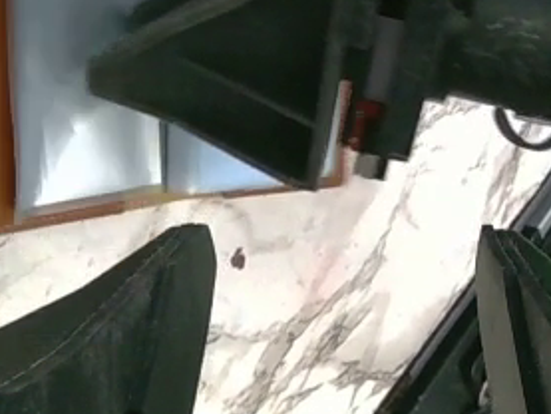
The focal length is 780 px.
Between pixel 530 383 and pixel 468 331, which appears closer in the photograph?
pixel 530 383

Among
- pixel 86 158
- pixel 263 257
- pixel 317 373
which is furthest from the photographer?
pixel 317 373

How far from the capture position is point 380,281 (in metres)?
0.402

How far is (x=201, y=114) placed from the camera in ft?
0.776

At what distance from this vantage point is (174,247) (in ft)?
0.446

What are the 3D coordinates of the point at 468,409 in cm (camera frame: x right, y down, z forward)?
(12.0, 12.5, 48.4)

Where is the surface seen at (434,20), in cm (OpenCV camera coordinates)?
(3.9, -4.5, 18.4)

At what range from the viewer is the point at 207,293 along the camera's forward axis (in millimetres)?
158

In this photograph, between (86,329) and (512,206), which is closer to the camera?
(86,329)

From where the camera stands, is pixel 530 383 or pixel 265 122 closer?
pixel 530 383

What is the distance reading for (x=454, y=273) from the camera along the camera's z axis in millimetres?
449

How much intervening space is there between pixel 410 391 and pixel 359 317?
0.075 meters

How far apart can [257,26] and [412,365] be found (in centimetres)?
27.8

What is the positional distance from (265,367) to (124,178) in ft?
0.399

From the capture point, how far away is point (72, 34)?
0.256m

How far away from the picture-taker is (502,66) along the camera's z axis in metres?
0.198

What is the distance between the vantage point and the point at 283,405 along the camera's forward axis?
1.218 feet

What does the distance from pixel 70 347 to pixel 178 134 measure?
200mm

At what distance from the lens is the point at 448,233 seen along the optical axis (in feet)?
1.428

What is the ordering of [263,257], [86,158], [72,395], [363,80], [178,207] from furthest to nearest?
[263,257] > [178,207] > [86,158] > [363,80] > [72,395]

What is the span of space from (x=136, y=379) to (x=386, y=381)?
328 millimetres

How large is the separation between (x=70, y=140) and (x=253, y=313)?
121 millimetres

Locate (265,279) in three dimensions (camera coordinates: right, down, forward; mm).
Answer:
(-3, 31, 347)
